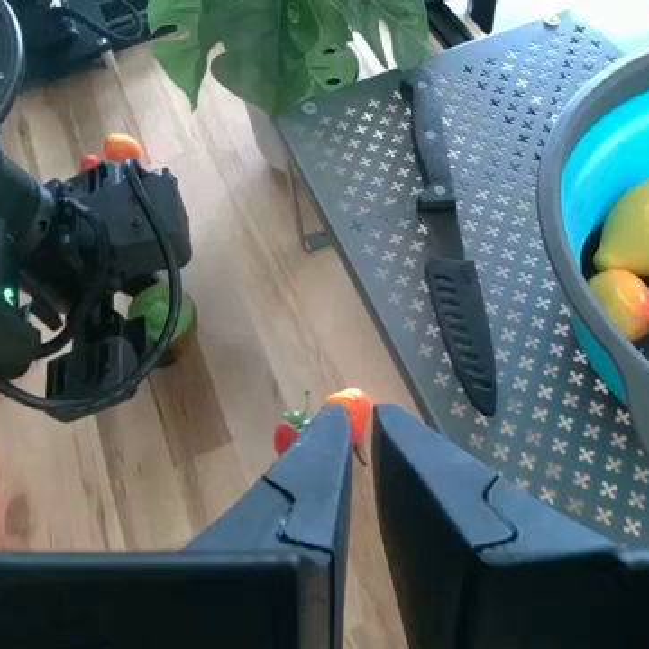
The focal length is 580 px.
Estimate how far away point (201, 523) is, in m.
0.38
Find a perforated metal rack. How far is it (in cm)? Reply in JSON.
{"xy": [559, 442], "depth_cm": 25.0}
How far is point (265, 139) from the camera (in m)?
0.47
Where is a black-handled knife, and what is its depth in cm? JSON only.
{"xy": [451, 273], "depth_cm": 28.8}
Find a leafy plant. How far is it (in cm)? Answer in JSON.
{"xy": [287, 62], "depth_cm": 32.8}
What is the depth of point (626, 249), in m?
0.26
